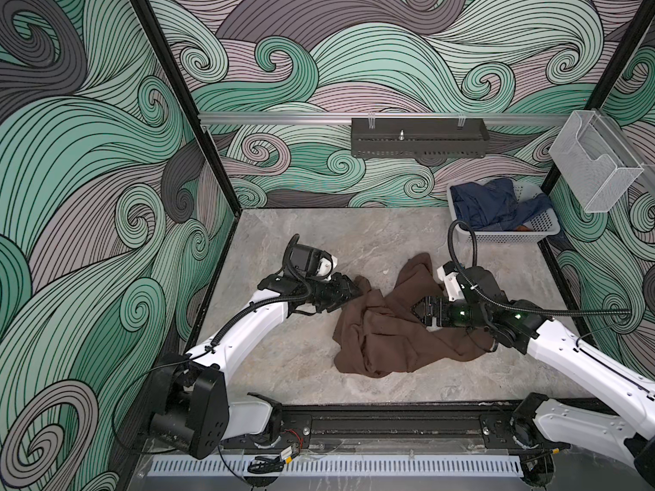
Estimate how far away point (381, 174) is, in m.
1.174
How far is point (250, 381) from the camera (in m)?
0.827
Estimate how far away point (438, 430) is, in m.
0.759
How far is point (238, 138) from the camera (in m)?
1.054
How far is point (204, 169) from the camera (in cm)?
106.4
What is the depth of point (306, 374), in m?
0.840
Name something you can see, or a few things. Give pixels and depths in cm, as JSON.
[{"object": "blue denim trousers", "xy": [493, 205], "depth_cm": 114.9}, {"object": "white plastic laundry basket", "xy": [487, 210], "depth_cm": 113.8}, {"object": "white slotted cable duct", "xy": [285, 465], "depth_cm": 70.6}]
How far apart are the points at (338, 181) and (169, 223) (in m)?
0.566
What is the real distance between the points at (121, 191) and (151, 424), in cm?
52.9
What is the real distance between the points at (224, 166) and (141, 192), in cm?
39.5
